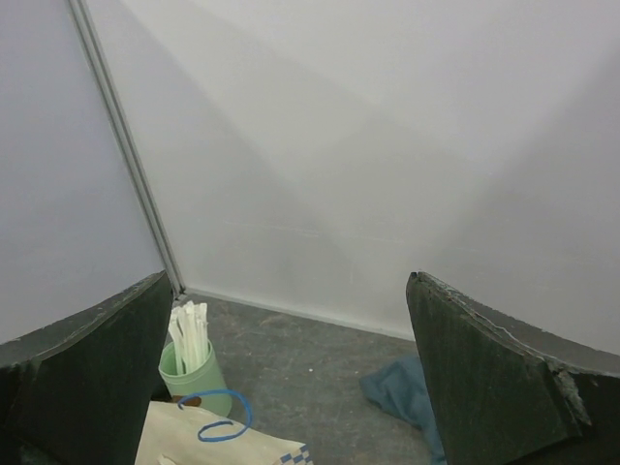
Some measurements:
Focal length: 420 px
> Estimate depth: the mug @ column 195, row 377. Give it in cm. Round it. Digits only.
74
> Roughly how much farther back than the surface at column 58, row 384 is the surface at column 469, row 265? Give it in cm. Round it. Digits only.
75
> What depth does the camera see the surface at column 408, row 443 at? Give it in cm. Round it. Digits only.
74
> Please tell me the depth of the surface at column 526, row 76 as seen from the camera. Give it in cm. Round it. Digits only.
63
> quick q: the surface at column 587, row 294 under 48 cm from the cam? Answer yes or no.
No.
> Of the two, the surface at column 156, row 119 and the surface at column 424, row 157, which one is farther back?
surface at column 156, row 119
